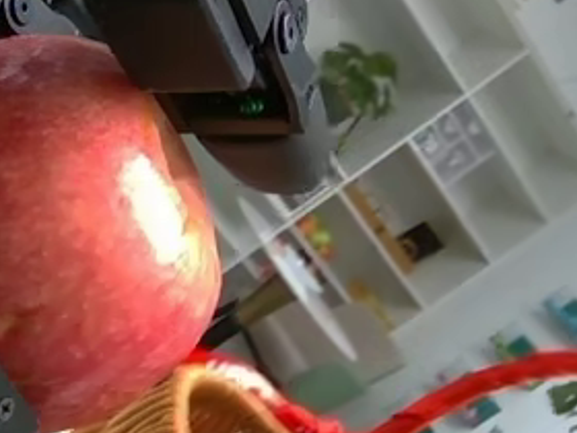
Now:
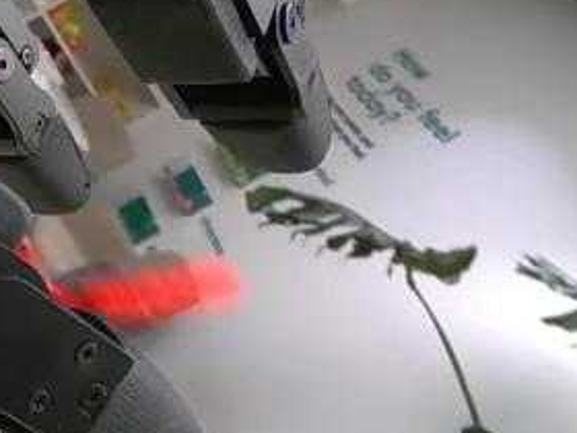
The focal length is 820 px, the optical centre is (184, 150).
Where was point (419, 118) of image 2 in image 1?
out of view
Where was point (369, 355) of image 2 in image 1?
out of view
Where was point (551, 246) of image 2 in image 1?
out of view
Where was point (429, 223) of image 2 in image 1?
out of view
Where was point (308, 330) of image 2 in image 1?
out of view
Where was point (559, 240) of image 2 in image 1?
out of view
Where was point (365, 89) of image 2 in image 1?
out of view
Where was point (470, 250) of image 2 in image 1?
out of view
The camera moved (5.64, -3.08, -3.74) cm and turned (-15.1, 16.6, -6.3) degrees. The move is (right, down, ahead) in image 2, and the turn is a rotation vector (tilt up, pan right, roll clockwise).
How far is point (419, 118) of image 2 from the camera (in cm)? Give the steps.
Match in image 1: out of view, so can't triangulate
Estimated depth ≈ 349.1 cm
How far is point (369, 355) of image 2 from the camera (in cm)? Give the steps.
Match in image 1: out of view, so can't triangulate
Estimated depth ≈ 287.2 cm
